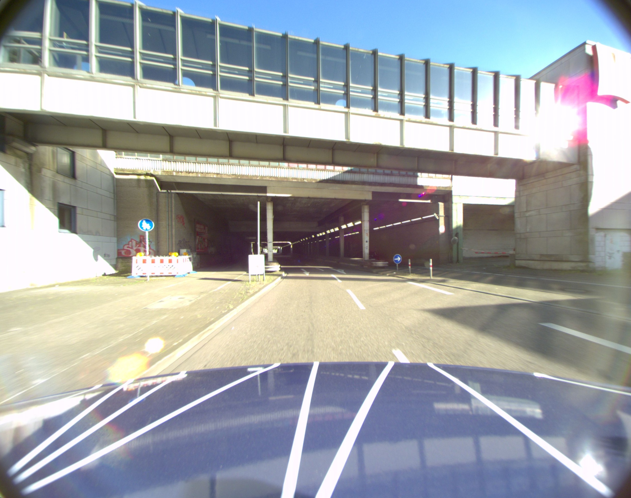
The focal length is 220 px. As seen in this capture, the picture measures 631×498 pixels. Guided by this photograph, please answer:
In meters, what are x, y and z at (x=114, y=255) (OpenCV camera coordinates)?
(-12.07, 0.27, 13.20)

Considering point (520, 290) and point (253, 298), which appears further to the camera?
point (520, 290)

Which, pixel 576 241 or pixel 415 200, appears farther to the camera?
pixel 415 200

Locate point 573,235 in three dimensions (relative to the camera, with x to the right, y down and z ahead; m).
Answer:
(13.10, -0.82, 11.29)

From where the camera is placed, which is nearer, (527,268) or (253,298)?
(253,298)

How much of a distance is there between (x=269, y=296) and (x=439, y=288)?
691 centimetres

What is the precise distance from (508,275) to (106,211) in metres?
23.1

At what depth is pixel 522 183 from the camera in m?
13.3

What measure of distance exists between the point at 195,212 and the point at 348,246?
26.7 meters

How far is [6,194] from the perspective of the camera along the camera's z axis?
779cm

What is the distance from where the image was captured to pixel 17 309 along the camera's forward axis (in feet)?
19.6

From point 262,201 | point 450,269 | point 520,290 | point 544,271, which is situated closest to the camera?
point 520,290

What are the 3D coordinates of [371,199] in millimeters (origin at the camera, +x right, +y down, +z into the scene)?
(4300, -4106, 17521)

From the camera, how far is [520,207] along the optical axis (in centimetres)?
1370

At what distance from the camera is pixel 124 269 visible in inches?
526

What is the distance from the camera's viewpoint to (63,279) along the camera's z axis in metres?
9.93

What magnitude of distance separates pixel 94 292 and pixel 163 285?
2.21 metres

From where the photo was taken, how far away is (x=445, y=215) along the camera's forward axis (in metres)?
18.4

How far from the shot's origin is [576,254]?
11189 mm

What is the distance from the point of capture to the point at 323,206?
23418mm

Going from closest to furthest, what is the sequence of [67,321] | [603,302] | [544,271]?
[67,321]
[603,302]
[544,271]

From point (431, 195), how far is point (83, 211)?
74.4 feet

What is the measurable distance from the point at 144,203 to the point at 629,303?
21.1m
